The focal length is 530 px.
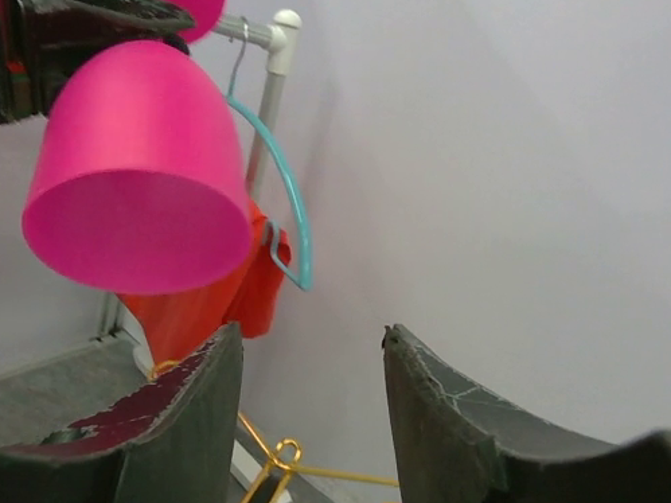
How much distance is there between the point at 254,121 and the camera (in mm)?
499

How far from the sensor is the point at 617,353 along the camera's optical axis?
53.2 centimetres

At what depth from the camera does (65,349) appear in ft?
2.763

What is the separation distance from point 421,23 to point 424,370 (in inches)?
22.61

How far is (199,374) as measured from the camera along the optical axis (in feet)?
0.327

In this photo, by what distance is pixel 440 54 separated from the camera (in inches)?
23.29

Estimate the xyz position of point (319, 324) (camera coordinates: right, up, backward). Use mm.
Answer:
(-22, -100, -712)

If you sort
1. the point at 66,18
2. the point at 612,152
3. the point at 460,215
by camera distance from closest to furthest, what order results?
1. the point at 66,18
2. the point at 612,152
3. the point at 460,215

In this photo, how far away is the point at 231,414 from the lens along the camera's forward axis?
0.410 feet

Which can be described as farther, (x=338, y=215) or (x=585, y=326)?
(x=338, y=215)

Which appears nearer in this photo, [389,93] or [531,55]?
[531,55]

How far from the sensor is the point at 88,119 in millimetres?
180

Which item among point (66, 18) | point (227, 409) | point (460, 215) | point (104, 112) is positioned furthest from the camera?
point (460, 215)

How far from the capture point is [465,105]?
582 mm

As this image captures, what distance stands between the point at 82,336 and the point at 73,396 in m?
0.199

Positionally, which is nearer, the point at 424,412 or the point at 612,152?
the point at 424,412

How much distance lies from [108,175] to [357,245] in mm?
512

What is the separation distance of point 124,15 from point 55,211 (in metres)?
0.110

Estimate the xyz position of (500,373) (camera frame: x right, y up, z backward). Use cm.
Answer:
(18.7, -13.8, -59.3)

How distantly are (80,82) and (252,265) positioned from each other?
29.6 cm

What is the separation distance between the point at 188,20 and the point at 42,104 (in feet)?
0.263

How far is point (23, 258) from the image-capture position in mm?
757

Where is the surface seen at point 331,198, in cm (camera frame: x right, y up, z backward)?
(-0.6, 6.8, -68.4)
